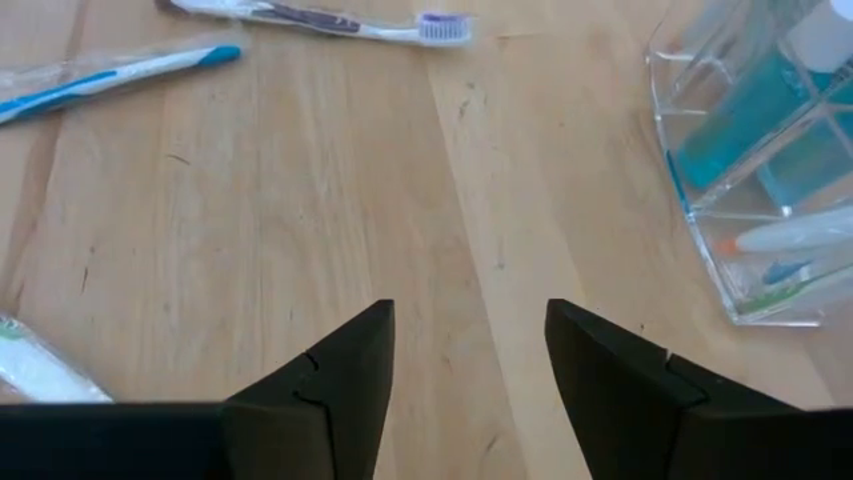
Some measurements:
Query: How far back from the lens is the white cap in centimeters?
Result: 15.3 centimetres
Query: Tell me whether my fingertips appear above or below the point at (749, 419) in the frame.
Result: above
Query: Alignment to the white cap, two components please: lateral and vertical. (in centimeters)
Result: 13.0 centimetres to the right / 7.2 centimetres up
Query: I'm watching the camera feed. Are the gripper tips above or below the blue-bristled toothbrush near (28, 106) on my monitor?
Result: below
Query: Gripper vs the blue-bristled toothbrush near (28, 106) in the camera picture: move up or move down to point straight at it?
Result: up
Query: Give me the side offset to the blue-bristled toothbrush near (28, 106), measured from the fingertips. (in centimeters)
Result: 20.0 centimetres to the left
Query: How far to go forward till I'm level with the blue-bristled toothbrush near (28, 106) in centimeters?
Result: 11.5 centimetres
